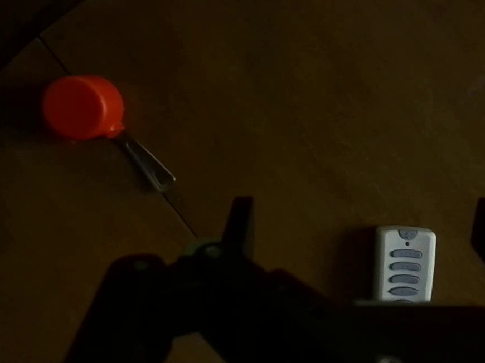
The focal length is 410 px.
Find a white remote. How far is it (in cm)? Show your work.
Position in the image: (404, 242)
Edges: (376, 263), (433, 265)
Span in the image = sqrt((433 - 376)^2 + (265 - 263)^2) = 57 px
Physical span: about 5.0 cm
Depth = focal length * physical span / span in the image = 410 * 5.0 / 57 = 36.0 cm
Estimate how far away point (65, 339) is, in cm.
39.7
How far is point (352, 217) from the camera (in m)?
0.366
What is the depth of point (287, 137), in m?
0.356
